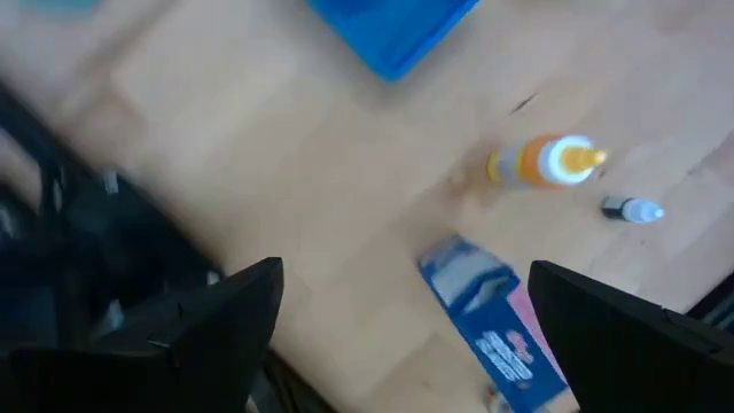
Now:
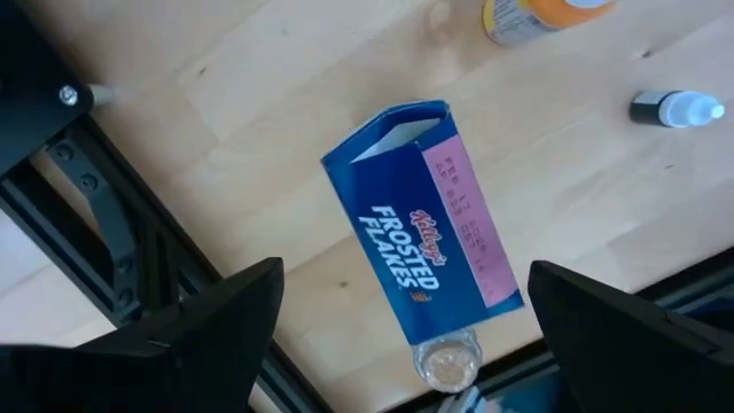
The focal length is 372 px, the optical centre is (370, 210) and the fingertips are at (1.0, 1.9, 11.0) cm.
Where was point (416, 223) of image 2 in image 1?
[511, 339]
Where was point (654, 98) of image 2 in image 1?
[616, 204]
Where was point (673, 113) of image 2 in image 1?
[632, 214]
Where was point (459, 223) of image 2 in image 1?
[535, 334]
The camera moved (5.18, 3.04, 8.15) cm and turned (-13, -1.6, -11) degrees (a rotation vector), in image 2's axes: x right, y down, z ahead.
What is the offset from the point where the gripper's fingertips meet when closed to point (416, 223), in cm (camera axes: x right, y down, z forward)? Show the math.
Match in image 1: (511, 339)
Lens distortion: small
Without the rotation = (511, 339) rotated by (13, 1.6, 11) degrees = (496, 275)
Parallax in x = 496 - 416 = 80 px
Pixels from centre = 496 - 370 = 126 px
Depth = (focal length * move right - pixels from centre * move ahead) / parallax = (372 * 5.18 - 126 * 8.15) / 80 = (1926.96 - 1026.9) / 80 = 900.06 / 80 = 11.3 cm
Right of the camera = (x - centre x) * depth / focal length = (416 - 370) * 11.3 / 372 = 1.4 cm
Down from the camera = (y - centre y) * depth / focal length = (223 - 210) * 11.3 / 372 = 0.4 cm
Offset = (right, down, depth) - fingertips = (1.4, 0.4, 11.3) - (1.0, 1.9, 11.0) = (0.4, -1.5, 0.3) cm
Between the fingers? maybe
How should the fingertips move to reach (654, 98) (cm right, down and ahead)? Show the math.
Match in image 1: (616, 204)
Lens distortion: small
Without the rotation = (616, 204) rotated by (13, 1.6, 11) degrees = (640, 168)
Parallax in y = 168 - 98 = 70 px
Pixels from centre = 168 - 210 = -42 px
Depth = (focal length * move down - pixels from centre * move ahead) / parallax = (372 * 3.04 - (-42) * 8.15) / 70 = (1130.88 - (-342.3)) / 70 = 1473.18 / 70 = 21.0 cm
Right of the camera ≈ 16.2 cm
Down from the camera ≈ -6.4 cm
Offset = (right, down, depth) - fingertips = (16.2, -6.4, 21.0) - (1.0, 1.9, 11.0) = (15.2, -8.3, 10.0) cm
Between the fingers? no
